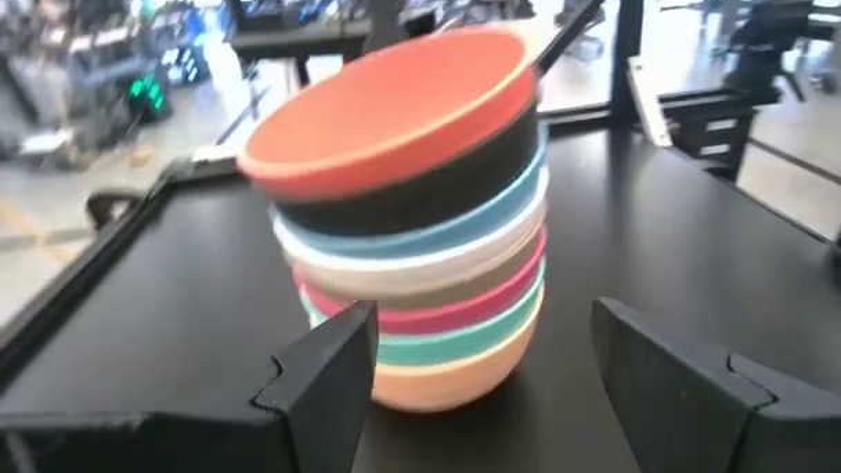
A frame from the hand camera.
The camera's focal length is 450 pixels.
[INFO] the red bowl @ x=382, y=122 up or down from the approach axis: up
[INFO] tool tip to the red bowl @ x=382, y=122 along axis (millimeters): 193
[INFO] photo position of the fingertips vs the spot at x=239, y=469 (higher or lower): higher
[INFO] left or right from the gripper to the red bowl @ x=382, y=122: left
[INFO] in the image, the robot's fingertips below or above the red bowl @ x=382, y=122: below
